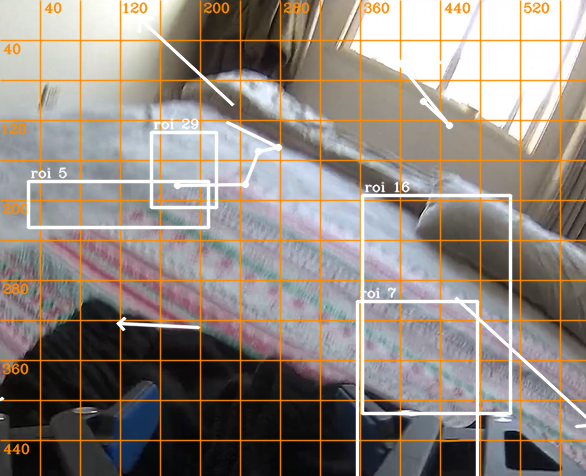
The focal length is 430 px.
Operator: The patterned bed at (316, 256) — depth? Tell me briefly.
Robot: Estimated at 0.55 meters.
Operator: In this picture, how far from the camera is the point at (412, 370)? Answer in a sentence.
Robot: The camera is 0.40 meters from the point at (412, 370).
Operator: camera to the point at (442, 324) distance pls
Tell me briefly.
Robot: Estimated at 0.55 meters.
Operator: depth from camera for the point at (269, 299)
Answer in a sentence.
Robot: Its depth is about 0.41 meters.
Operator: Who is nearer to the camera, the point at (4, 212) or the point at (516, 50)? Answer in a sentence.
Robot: The point at (4, 212) is in front.
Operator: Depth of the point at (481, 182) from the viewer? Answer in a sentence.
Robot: I'd estimate 2.33 meters.
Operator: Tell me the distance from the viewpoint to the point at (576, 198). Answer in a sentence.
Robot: It's 2.15 meters away.
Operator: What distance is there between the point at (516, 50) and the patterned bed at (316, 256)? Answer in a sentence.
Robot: It comes to 2.41 meters.
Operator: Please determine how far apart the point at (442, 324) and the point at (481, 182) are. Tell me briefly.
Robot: 2.05 meters or so.
